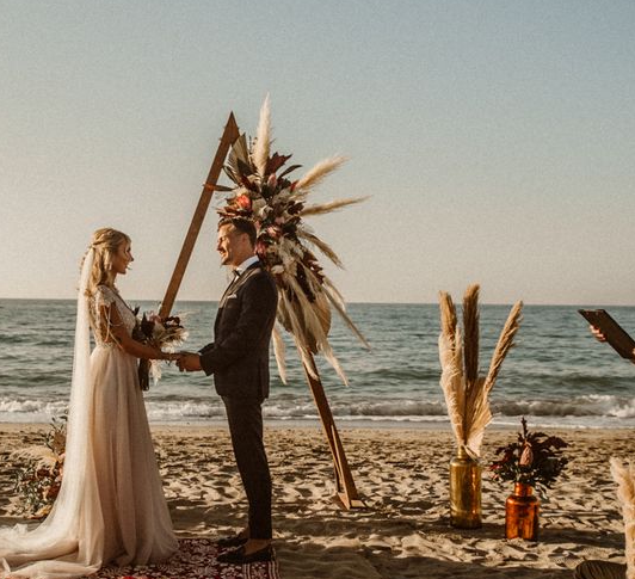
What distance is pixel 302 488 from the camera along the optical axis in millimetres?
7333

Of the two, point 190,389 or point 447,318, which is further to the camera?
point 190,389

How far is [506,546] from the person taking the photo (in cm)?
542

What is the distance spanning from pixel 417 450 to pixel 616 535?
477 centimetres

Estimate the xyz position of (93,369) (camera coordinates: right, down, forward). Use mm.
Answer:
(-1487, 533, 5190)

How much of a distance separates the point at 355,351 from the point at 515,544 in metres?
22.5

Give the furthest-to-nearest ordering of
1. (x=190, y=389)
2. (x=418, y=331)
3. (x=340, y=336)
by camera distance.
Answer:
(x=418, y=331)
(x=340, y=336)
(x=190, y=389)

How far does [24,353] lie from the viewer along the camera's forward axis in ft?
87.0

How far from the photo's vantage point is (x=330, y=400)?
18.3m

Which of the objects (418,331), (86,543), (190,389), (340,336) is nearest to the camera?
(86,543)

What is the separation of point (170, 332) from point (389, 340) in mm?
30136

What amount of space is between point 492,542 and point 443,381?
1228 millimetres

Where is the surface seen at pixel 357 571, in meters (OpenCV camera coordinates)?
(0.26, 1.81, 4.92)

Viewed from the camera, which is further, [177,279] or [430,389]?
[430,389]

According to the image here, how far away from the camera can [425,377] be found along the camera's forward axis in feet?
73.7

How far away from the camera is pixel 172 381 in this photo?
20.5 m

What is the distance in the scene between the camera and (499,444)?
11.3 metres

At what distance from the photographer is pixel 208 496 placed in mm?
7057

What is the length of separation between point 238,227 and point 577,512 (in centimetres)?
380

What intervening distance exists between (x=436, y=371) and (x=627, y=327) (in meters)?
35.2

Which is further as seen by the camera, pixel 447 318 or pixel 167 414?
pixel 167 414

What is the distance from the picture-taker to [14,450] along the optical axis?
32.6ft

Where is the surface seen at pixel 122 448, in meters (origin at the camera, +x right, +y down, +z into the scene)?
(-1.28, 1.04, 5.11)
